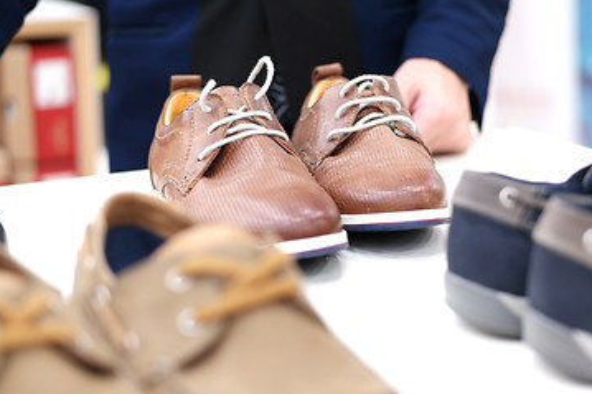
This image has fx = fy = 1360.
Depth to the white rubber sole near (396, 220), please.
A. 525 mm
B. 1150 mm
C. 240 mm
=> B.
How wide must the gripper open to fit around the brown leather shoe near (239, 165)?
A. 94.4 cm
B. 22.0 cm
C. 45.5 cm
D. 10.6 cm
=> D.
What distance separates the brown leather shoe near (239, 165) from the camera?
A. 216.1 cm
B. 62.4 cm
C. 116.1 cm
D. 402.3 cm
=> C.
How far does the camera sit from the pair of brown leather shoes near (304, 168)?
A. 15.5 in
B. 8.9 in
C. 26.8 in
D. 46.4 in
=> D.
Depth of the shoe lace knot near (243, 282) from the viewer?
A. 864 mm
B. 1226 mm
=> A.
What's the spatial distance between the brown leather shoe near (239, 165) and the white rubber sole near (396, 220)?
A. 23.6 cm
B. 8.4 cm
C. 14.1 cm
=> C.
